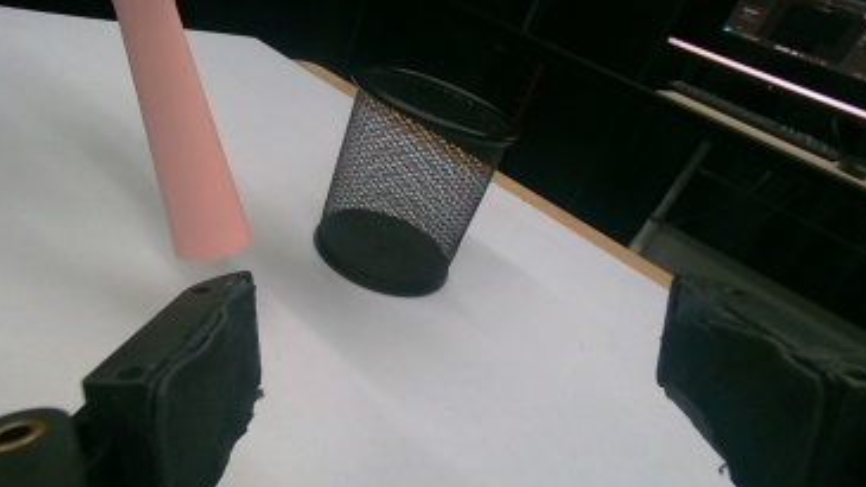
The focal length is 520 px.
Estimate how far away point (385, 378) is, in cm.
22.6
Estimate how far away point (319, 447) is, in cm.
18.5
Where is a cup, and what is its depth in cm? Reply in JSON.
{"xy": [428, 141], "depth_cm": 23.6}
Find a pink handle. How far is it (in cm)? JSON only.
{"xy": [209, 231], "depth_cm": 21.1}
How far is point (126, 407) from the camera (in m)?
0.060
